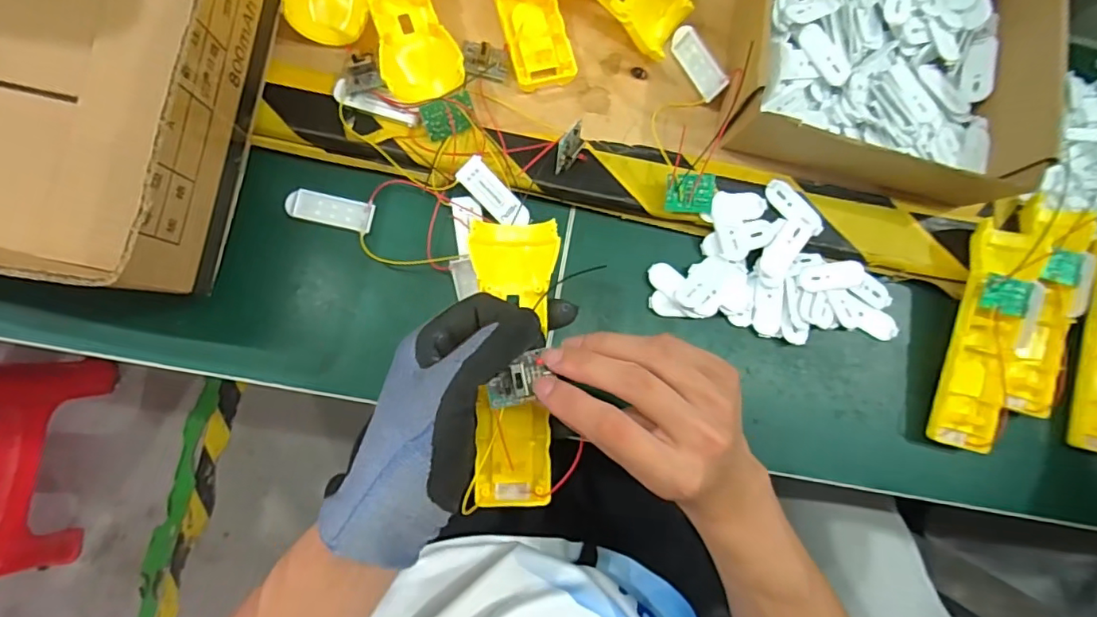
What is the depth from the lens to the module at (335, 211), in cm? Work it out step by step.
Opposite edges: (284, 201), (372, 220)
Physical size parallel to the image plane ≈ 6.2 cm
Size in pixels = √((372 − 284)² + (220 − 201)²) = 90 px
Focal length ≈ 550 px
Distance from the camera = focal length × physical size / size in pixels = 550 × 6.2 / 90 = 37.9 cm
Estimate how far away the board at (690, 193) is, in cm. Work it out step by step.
Opposite edges: (665, 193), (715, 193)
Physical size parallel to the image plane ≈ 3.5 cm
Size in pixels = 715 − 665 = 50 px
Distance from the camera = focal length × physical size / size in pixels = 550 × 3.5 / 50 = 38.5 cm
